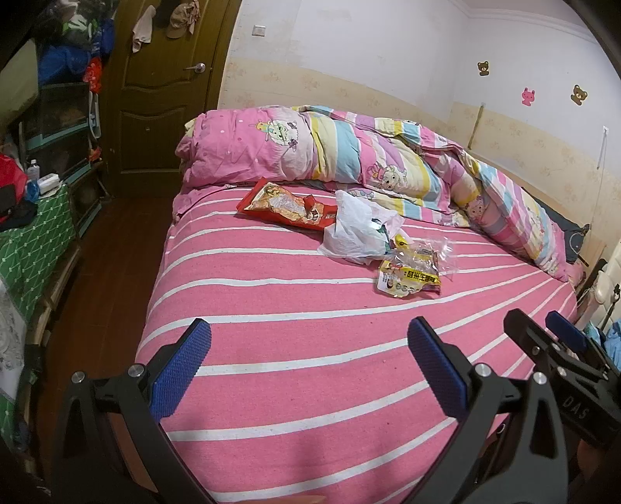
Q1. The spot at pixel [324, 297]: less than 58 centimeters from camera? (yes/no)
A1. yes

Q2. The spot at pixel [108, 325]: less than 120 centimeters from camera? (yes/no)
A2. yes

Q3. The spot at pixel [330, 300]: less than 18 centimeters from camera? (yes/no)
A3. no

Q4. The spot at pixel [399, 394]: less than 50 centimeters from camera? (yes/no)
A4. yes

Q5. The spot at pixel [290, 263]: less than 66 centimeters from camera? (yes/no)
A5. yes

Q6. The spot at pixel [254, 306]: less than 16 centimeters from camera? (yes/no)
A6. no

